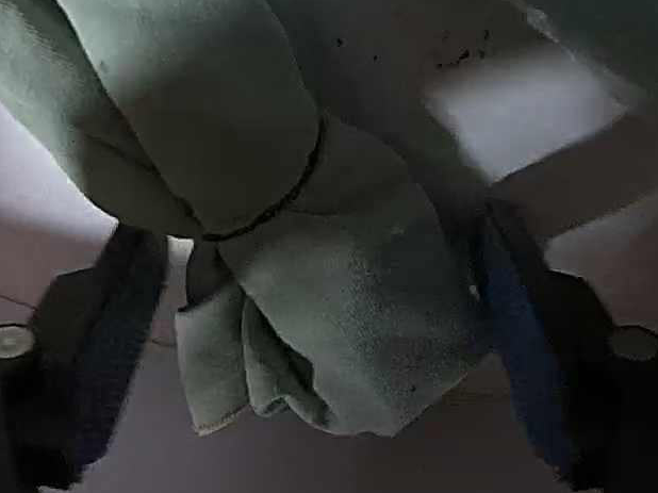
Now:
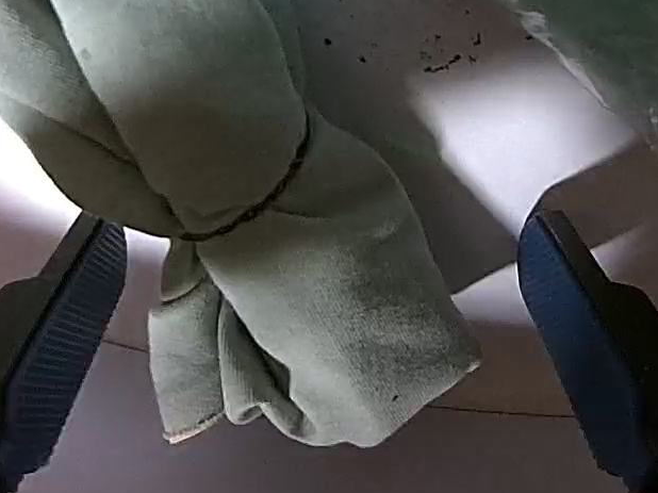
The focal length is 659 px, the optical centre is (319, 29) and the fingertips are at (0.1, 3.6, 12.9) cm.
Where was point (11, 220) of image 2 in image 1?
[40, 226]
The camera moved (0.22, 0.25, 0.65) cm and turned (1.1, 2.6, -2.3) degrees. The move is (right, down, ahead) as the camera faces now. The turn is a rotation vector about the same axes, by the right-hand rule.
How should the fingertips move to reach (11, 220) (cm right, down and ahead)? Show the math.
Match in image 1: (40, 226)
Lens distortion: too large to triangulate
Estimated depth ≈ 14.8 cm
Right of the camera ≈ -7.8 cm
Down from the camera ≈ 4.8 cm
Offset = (right, down, depth) − fingertips = (-7.8, 4.8, 14.8) − (0.1, 3.6, 12.9) = (-7.9, 1.2, 1.9) cm
Between the fingers? no
